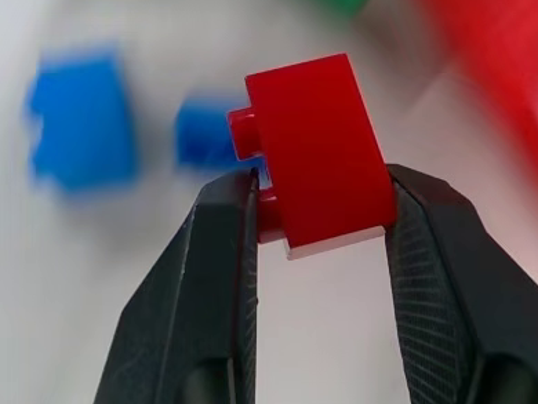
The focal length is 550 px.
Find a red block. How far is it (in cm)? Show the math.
Position in the image: (317, 157)
Edges: (286, 66), (335, 247)
Size in pixels = √((335 - 286)² + (247 - 66)²) = 188 px
Actual size ≈ 3.2 cm
Distance = focal length × actual size / size in pixels = 550 × 3.2 / 188 = 9.4 cm
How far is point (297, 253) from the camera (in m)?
0.090
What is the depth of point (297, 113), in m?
0.094
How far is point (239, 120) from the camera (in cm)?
9.6
